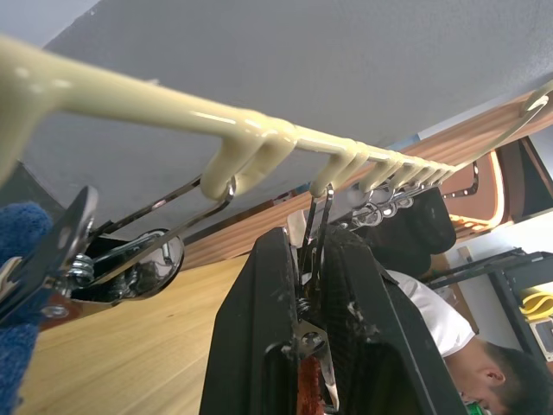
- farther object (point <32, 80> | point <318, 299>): Point <318, 299>
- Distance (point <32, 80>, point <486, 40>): 75 centimetres
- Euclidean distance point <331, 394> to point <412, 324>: 4 centimetres
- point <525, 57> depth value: 62 centimetres
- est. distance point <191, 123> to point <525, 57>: 78 centimetres
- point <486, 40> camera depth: 60 centimetres
